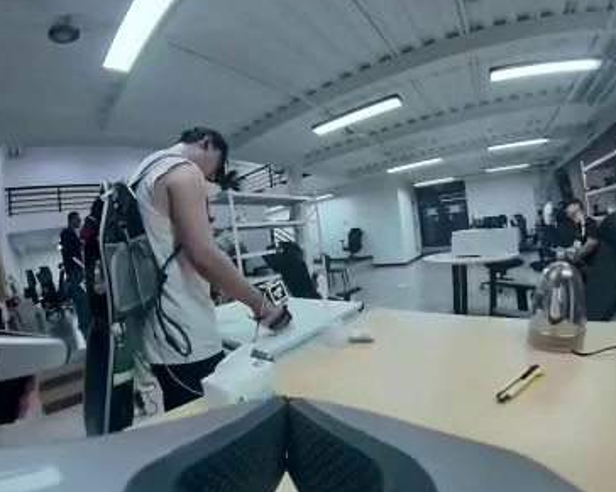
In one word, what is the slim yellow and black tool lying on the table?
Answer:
Cutter
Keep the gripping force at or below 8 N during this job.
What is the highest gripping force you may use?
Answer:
8 N
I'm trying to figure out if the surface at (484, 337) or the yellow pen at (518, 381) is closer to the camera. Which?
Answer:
yellow pen at (518, 381)
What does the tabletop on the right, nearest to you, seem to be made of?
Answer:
Light wood or laminate
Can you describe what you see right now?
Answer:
A person in a sleeveless white top and dark cap, wearing a backpack with cables, is working at a table in a large room with other people, shelves and strip lights.
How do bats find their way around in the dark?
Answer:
Most bats make high-pitched calls and listen for the echoes.
